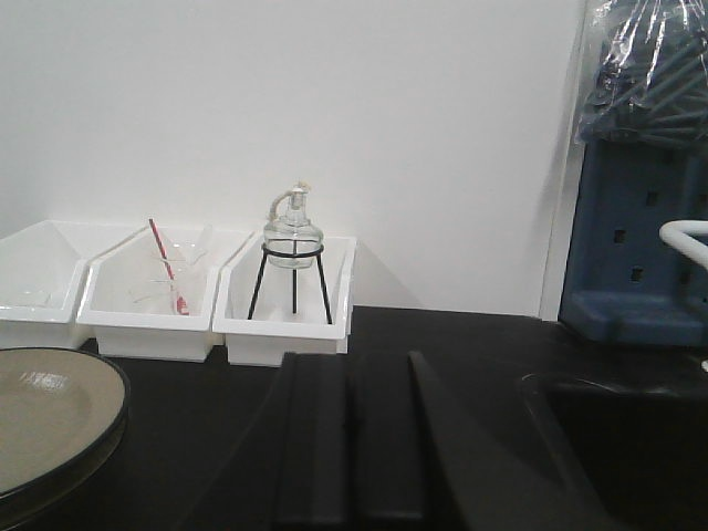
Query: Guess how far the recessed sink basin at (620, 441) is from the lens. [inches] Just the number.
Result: 22.1
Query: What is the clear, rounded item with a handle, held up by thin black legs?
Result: A glass jug or bottle
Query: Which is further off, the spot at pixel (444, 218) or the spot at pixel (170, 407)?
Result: spot at pixel (444, 218)
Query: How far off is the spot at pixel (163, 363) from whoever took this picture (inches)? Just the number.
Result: 26.1
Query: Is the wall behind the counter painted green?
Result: No, it's white.
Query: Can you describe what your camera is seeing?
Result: A black countertop against a white wall holds a row of white trays, a glass vessel on a black stand, a round beige object on the left and a blue plastic item on the right, with a dark gripper in the foreground.
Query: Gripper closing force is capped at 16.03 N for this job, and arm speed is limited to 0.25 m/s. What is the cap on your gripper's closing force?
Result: My gripper's closing force is capped at 16.03 N.
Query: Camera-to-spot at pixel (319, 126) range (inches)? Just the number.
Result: 31.2
